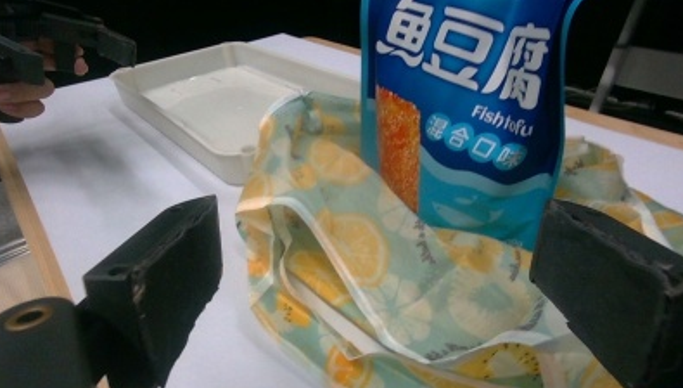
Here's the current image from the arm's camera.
**Question:** What's the depth of the spot at (542, 163) in this frame?
**Answer:** 7.9 inches

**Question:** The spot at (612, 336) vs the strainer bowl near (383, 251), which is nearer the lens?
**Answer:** I can't find the strainer bowl in this picture.

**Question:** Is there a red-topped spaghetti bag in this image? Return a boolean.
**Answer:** false

**Question:** Do you think the spot at (497, 265) or the white tray near (223, 99) is closer to the camera?
**Answer:** the spot at (497, 265)

**Question:** How far back from the lens is the spot at (504, 278)?
**Answer:** 8.0 inches

**Question:** Find the lemon-print cloth bag. Give the pixel, then the depth in inches.
**Answer:** (388, 278), 8.1 inches

